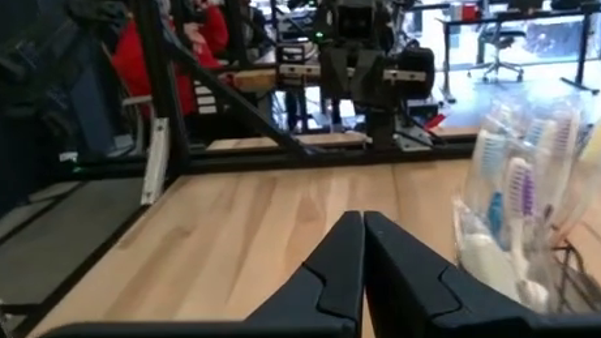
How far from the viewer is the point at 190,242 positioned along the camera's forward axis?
550 millimetres

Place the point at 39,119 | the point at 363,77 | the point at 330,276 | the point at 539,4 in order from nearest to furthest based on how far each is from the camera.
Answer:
the point at 330,276 < the point at 363,77 < the point at 39,119 < the point at 539,4

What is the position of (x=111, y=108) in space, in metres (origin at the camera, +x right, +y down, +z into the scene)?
(-1.509, -0.483, 3.497)

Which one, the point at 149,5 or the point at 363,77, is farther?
the point at 149,5

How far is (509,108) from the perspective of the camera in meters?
0.26

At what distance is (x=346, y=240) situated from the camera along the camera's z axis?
86 millimetres

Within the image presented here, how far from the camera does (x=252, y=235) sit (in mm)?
548

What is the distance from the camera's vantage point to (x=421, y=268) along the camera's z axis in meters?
0.07

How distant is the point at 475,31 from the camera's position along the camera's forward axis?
3674 mm

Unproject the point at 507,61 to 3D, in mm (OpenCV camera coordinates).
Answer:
(1947, -1002, 3820)

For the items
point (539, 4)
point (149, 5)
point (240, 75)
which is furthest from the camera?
point (539, 4)

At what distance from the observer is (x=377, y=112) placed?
69.6 centimetres

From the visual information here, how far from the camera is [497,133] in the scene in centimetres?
24.5

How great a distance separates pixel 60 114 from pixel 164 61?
0.25 metres

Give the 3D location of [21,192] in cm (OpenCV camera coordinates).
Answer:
(-179.7, 15.1, 285.4)

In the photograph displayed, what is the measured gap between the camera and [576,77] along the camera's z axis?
11.993ft

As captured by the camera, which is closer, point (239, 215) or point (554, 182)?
point (554, 182)

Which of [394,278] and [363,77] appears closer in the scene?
[394,278]

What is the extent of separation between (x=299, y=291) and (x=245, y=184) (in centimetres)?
63.5

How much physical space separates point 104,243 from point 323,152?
356 millimetres

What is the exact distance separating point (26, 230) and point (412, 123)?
2.57 meters

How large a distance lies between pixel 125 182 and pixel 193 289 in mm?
382

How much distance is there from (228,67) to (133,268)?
54.27 inches
